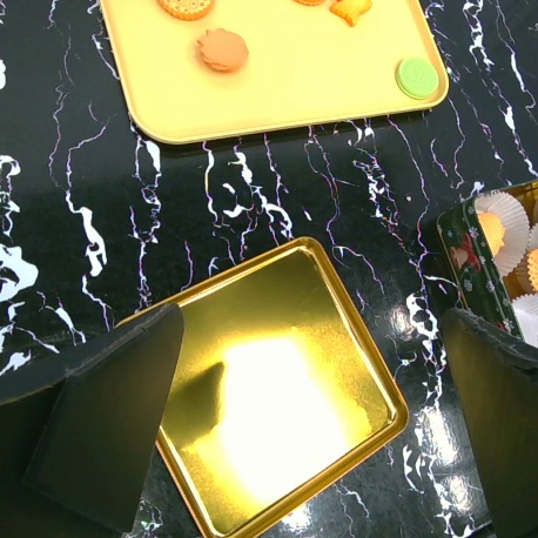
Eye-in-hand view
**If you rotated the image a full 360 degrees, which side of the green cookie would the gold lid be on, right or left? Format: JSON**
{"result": "left"}

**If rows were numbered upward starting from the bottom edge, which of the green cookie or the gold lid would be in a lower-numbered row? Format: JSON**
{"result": "the gold lid"}

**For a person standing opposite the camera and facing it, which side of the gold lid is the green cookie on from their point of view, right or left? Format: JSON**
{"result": "left"}

